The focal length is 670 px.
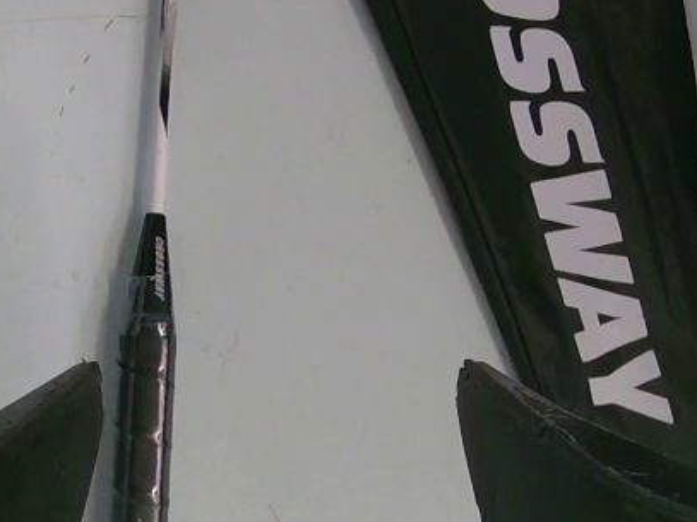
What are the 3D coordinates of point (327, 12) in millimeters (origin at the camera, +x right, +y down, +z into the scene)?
(-11, -126, 347)

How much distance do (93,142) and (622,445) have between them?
25.7 centimetres

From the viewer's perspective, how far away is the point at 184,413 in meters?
0.299

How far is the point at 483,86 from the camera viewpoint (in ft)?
1.259

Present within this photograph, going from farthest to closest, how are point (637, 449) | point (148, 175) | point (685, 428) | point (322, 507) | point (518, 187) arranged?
point (685, 428) > point (518, 187) > point (322, 507) > point (148, 175) > point (637, 449)

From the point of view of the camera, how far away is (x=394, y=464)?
13.63 inches

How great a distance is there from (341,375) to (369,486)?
6.0cm

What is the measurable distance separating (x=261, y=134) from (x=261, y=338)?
0.099 m

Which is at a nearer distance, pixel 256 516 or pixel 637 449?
pixel 637 449

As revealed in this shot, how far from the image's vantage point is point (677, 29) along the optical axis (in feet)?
1.488

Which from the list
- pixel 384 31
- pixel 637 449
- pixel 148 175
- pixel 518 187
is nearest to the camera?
pixel 637 449

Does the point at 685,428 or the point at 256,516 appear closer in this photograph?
the point at 256,516

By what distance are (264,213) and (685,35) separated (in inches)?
12.36

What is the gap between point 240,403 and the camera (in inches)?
12.27

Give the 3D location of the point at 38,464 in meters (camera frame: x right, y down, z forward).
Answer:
(-0.052, 0.034, 0.106)

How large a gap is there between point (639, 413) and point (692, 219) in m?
0.128

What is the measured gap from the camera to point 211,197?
0.312 meters

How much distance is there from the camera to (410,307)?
356mm

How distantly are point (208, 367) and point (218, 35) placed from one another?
6.20 inches

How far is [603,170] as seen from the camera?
16.55 inches

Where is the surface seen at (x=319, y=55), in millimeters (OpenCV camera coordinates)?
(-15, -103, 343)

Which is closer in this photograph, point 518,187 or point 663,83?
point 518,187

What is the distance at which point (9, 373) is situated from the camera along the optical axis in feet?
0.877
